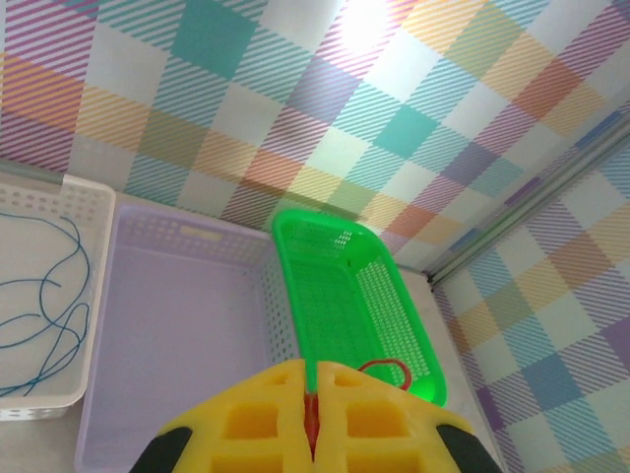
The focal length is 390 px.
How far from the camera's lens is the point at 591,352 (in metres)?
0.710

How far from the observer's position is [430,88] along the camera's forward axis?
61.4cm

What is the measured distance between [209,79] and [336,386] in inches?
21.62

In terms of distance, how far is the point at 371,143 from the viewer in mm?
678

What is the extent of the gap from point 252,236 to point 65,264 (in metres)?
0.264

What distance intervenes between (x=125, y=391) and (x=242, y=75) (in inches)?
17.37

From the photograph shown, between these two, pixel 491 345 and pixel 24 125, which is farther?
pixel 491 345

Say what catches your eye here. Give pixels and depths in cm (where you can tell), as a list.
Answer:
- red cable [312, 423]
- blue cable [41, 297]
- white tray [90, 188]: 51.8 cm

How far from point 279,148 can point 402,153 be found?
0.227 metres

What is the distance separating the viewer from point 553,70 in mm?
625

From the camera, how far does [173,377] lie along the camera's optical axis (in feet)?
1.631

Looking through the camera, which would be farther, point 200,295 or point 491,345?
point 491,345

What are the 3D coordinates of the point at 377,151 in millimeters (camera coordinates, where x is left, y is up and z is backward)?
(-122, 155, -694)

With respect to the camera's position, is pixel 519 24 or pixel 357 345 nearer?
pixel 519 24

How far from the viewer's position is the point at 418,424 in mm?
64

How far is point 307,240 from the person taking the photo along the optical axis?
0.759 metres

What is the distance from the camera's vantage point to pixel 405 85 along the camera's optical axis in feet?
1.975

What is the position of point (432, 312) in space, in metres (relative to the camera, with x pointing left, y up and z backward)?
(-0.289, -0.176, -0.905)
